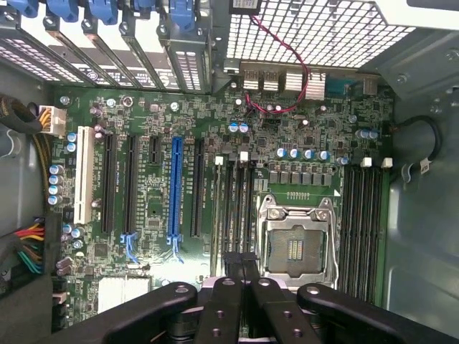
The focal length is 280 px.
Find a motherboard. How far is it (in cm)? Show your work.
Location: (169, 180)
Endpoints: (52, 206), (341, 205)
Size in pixels = sqrt((341 - 52)**2 + (206 - 205)**2) = 289 px
Real size ~ 27.2 cm
Depth = focal length * real size / size in pixels = 280 * 27.2 / 289 = 26.4 cm
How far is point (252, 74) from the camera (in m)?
0.250
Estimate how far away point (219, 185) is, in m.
0.259
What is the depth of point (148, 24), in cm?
15.6
